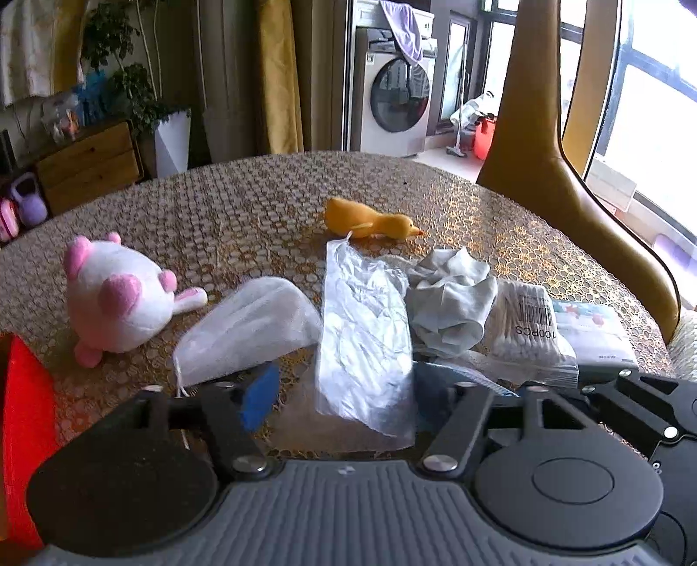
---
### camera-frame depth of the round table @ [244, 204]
41.5 cm

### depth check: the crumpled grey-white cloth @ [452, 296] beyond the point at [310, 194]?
no

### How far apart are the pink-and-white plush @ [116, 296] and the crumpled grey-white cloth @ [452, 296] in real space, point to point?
23.6 cm

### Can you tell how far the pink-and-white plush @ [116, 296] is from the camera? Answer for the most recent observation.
18.2 cm

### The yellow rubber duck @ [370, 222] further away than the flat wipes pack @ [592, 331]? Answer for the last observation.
yes

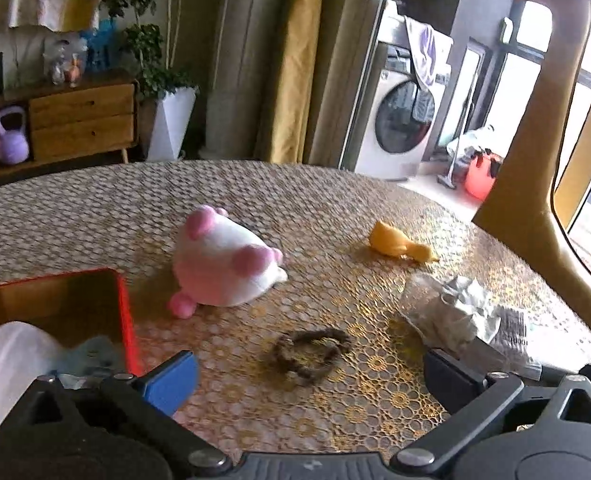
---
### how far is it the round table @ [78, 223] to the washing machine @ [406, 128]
189.4 cm

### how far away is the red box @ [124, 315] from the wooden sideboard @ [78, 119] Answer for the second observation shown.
144.5 cm

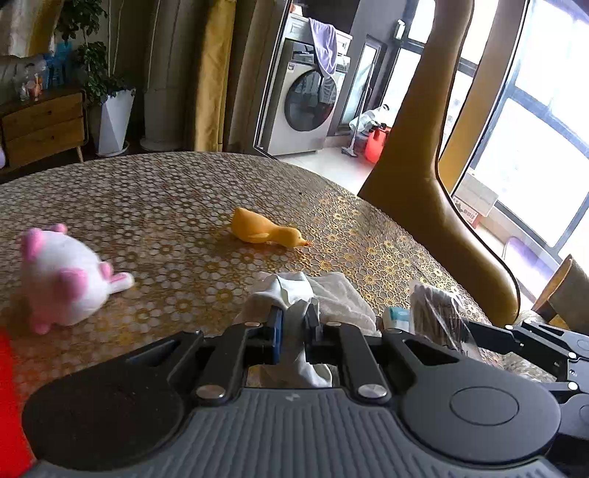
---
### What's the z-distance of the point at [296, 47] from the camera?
131.3 cm

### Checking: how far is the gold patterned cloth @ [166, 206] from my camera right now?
39.3 cm

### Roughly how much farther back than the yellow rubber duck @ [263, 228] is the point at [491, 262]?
23.2 cm

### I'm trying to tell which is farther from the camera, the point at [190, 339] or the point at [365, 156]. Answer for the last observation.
the point at [365, 156]

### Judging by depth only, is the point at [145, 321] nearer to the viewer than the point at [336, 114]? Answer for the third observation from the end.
yes

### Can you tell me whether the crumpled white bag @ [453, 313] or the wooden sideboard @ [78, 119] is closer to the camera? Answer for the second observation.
the crumpled white bag

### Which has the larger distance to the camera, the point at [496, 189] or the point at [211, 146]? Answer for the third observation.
the point at [496, 189]

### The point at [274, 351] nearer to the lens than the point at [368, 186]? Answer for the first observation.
yes

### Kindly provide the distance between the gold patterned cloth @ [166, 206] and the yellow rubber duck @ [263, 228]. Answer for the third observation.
16.5 cm

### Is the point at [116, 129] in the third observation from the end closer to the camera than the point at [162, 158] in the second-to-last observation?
yes

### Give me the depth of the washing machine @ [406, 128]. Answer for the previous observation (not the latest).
195.2 cm

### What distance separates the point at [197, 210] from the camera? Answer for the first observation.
40.4 cm

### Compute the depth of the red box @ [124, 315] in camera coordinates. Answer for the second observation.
25.4 cm

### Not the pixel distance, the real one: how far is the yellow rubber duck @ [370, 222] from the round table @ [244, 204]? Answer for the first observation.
18.3 cm

